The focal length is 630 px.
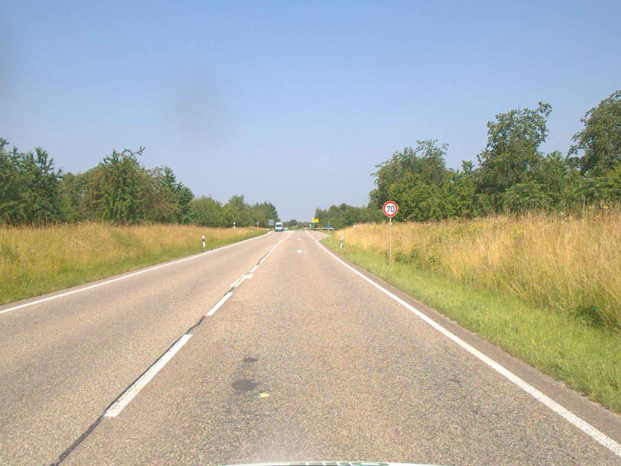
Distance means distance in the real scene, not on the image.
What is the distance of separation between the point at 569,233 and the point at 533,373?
28.0 feet

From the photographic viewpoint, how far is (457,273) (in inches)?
722

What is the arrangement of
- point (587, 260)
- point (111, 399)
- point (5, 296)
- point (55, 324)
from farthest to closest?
1. point (5, 296)
2. point (587, 260)
3. point (55, 324)
4. point (111, 399)

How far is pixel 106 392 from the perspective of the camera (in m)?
5.99

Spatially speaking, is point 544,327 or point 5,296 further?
point 5,296

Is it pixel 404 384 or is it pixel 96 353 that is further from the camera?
pixel 96 353

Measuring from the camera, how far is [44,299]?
45.5 feet

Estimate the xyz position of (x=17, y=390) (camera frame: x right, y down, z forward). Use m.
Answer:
(-2.88, 1.48, 6.16)

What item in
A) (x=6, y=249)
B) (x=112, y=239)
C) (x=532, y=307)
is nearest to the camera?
(x=532, y=307)

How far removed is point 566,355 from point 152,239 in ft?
114

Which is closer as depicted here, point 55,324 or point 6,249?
point 55,324

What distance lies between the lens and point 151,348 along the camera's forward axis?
8.23 m

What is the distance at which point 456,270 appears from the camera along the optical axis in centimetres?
1838

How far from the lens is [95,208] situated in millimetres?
70649

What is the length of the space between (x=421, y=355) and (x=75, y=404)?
13.8ft

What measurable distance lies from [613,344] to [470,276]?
946cm

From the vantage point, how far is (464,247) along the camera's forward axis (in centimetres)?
2155

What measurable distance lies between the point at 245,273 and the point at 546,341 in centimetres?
1508

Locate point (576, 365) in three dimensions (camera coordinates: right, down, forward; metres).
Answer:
(2.88, 1.37, 6.82)

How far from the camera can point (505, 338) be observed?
8.62 m

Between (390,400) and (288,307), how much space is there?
6859mm

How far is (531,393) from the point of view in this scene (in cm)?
604

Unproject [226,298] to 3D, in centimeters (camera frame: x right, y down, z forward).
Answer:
(-193, 142, 1439)
